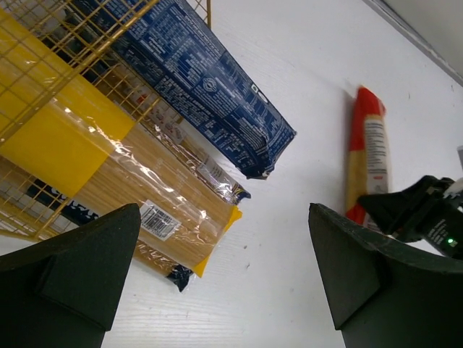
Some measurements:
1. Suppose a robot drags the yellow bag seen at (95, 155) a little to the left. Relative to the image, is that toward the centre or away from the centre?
away from the centre
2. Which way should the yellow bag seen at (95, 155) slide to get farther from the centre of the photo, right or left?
left
